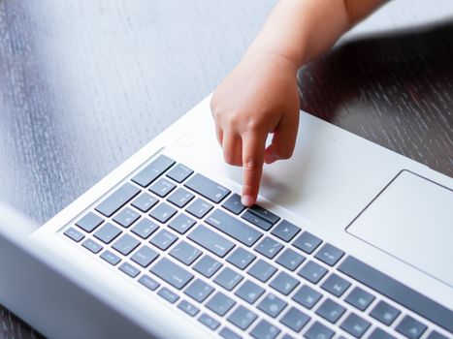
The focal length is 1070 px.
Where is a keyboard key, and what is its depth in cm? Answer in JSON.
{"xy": [233, 228], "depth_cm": 74.2}
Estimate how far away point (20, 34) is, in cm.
93.6
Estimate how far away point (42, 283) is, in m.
0.690
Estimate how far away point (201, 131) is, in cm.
81.6
